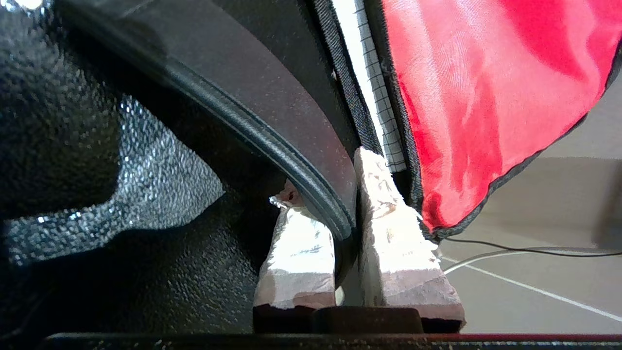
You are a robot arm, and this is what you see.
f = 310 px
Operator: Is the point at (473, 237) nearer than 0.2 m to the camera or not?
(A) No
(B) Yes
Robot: (A) No
